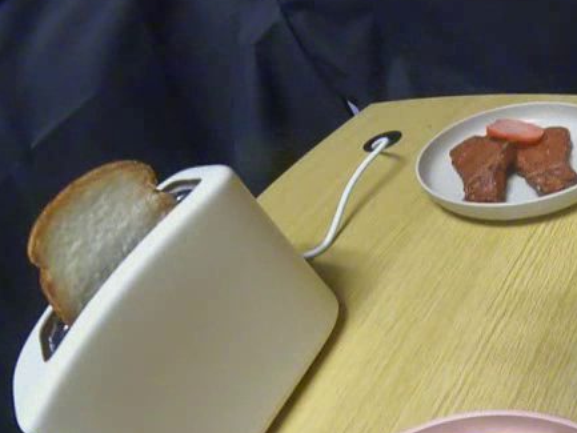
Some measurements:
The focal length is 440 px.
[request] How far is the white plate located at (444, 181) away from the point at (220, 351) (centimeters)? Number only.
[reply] 28.3
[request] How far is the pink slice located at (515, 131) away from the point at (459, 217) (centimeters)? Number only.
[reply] 12.1
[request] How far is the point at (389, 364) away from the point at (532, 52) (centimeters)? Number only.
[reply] 63.5
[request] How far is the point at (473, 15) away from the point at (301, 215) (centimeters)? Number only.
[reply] 50.1
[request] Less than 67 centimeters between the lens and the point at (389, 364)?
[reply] Yes
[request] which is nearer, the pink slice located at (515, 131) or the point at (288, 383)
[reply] point at (288, 383)
